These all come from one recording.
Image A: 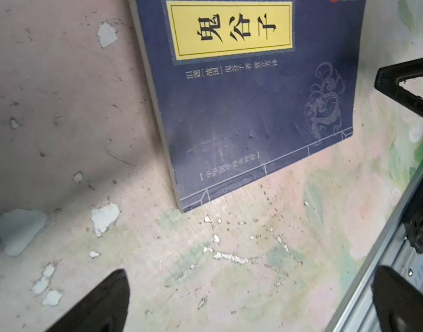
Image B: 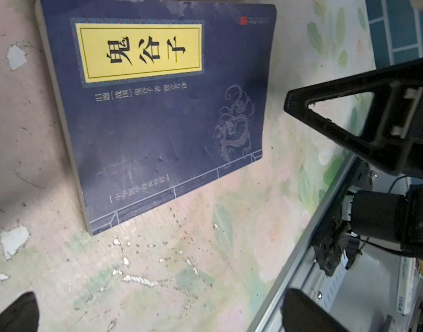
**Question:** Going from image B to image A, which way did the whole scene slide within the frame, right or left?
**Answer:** right

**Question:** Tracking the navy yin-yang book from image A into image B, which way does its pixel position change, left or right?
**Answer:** left

